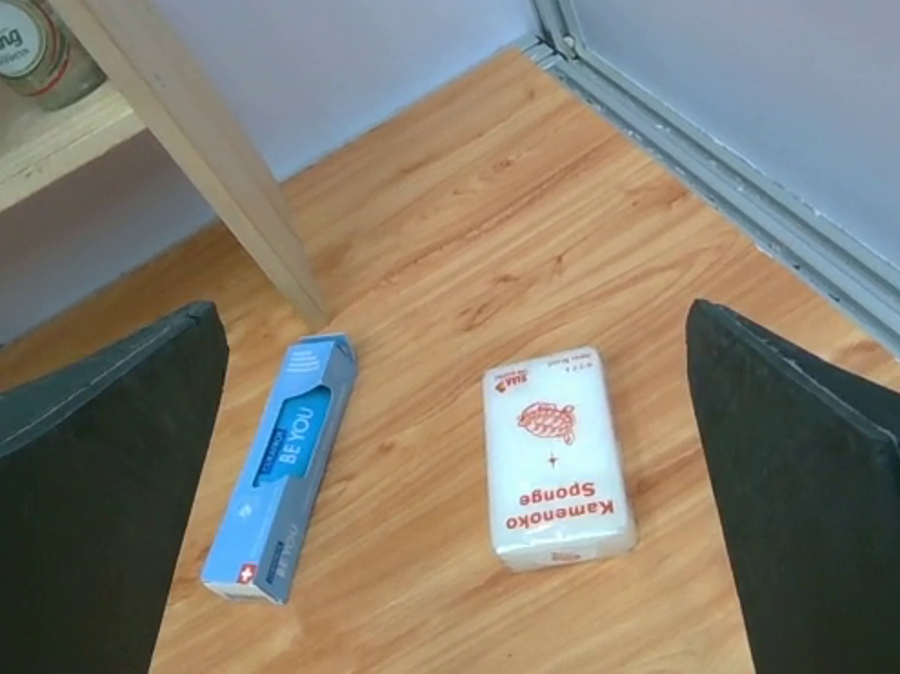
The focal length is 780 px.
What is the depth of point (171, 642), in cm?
44.1
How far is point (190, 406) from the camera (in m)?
0.131
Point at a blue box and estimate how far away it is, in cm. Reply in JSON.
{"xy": [260, 536], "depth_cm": 42.8}
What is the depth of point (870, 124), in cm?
41.2
